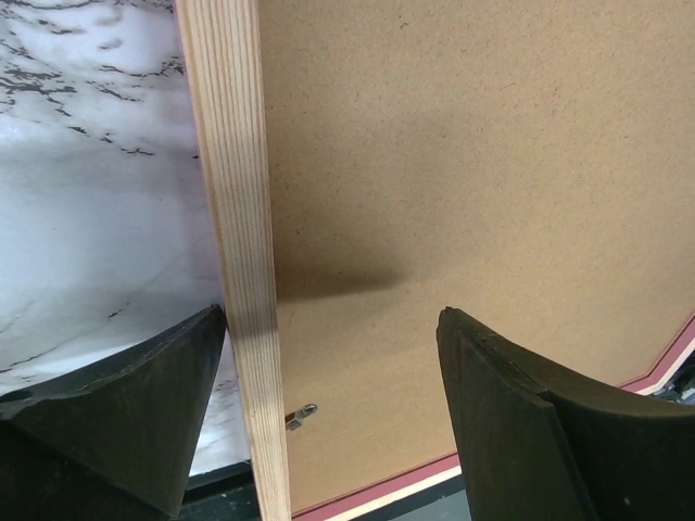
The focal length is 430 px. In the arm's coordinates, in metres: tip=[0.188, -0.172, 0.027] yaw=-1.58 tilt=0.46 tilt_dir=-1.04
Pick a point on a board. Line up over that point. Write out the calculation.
Board: at (467, 163)
Spot straight below the gripper: (320, 298)
Offset right in the image: about 0.056 m
Offset up in the image: about 0.046 m
Image right, in the arm's axes = (cos(yaw), sin(yaw)) = (cos(-1.58), sin(-1.58)) = (-0.009, -1.000)
Image up, in the arm's axes = (-sin(yaw), cos(yaw)) = (1.000, -0.009)
Move = offset right * image right + offset up * image up = 0.056 * (-0.009, -1.000) + 0.046 * (1.000, -0.009) = (0.045, -0.056) m
New position = tip + move = (0.188, -0.172) + (0.045, -0.056) = (0.233, -0.228) m
Length of the move = sqrt(0.045^2 + (-0.056)^2) = 0.072 m
Lined up already (within 0.02 m)? 0.072 >= 0.02, so no
